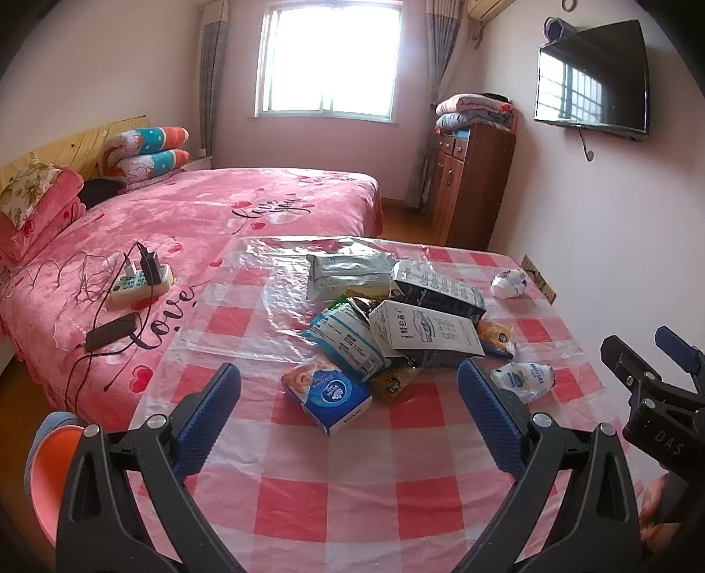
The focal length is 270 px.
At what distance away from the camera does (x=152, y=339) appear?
392 millimetres

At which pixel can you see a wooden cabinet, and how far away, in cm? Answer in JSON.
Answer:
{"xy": [472, 185], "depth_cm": 141.9}

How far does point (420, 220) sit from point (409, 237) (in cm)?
47.7

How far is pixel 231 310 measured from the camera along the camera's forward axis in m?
0.348

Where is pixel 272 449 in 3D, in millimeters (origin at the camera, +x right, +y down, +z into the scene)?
(-67, 143, 201)

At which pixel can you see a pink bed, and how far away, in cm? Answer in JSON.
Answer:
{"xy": [198, 212], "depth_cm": 91.0}

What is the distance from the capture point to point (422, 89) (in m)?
1.932

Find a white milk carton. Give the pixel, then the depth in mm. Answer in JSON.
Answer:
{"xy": [425, 332], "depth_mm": 253}

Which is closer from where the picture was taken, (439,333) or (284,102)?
(439,333)

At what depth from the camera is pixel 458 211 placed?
60.17 inches

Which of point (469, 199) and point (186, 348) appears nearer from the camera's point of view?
point (186, 348)

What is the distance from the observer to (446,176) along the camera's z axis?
5.719ft

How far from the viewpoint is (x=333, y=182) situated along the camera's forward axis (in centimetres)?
134.9

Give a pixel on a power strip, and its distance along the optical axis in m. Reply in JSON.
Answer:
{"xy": [141, 282], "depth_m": 0.505}

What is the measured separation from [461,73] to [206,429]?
110.38 inches

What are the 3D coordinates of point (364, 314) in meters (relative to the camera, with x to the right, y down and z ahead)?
(0.016, 0.028, 0.285)

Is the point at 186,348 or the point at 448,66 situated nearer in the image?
the point at 186,348

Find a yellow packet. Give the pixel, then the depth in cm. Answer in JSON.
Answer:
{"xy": [496, 336], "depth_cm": 32.4}

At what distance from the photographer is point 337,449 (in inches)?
8.17

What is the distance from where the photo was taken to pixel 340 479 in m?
0.184

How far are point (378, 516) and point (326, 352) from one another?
0.179 m

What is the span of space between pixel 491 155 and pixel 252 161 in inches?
90.30

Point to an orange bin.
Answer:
(51, 463)
